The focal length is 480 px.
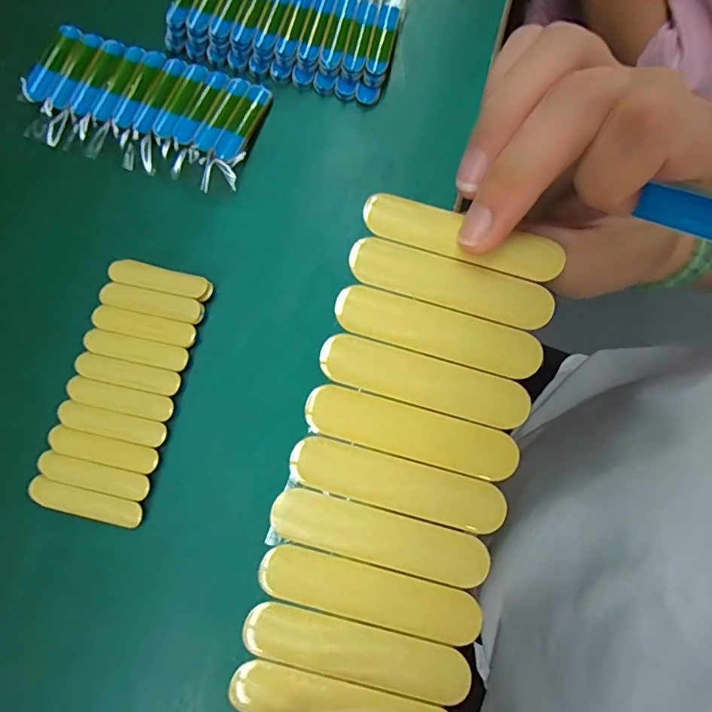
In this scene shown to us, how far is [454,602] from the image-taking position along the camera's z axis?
0.445 feet

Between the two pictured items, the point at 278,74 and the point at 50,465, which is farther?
the point at 278,74

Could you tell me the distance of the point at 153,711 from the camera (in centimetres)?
26.6

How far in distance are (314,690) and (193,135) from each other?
31.2 cm

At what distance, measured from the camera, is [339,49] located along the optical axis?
12.94 inches

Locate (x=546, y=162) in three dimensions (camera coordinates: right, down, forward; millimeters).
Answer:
(50, -51, 127)

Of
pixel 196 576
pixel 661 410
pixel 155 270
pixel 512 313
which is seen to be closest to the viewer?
pixel 512 313

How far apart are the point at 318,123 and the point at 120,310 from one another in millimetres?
183

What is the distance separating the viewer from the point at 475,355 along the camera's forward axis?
145 millimetres

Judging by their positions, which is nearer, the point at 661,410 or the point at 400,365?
the point at 400,365

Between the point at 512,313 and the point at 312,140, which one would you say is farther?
the point at 312,140

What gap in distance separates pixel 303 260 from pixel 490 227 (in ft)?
0.631

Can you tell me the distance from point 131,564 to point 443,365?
0.234 metres

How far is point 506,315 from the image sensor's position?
14.6 centimetres

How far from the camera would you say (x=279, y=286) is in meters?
0.308

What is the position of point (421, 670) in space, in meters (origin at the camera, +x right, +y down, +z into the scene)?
(0.018, 0.086, 0.133)

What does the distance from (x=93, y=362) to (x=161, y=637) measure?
0.539 feet

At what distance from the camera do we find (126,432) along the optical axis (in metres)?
0.286

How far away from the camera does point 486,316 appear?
14.6 centimetres

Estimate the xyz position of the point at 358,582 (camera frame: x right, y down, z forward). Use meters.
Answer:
(0.001, 0.064, 0.136)

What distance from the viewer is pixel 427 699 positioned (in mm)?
131

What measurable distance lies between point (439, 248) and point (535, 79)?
0.169ft

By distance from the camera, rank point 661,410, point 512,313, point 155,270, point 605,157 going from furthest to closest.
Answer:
point 155,270 → point 661,410 → point 512,313 → point 605,157
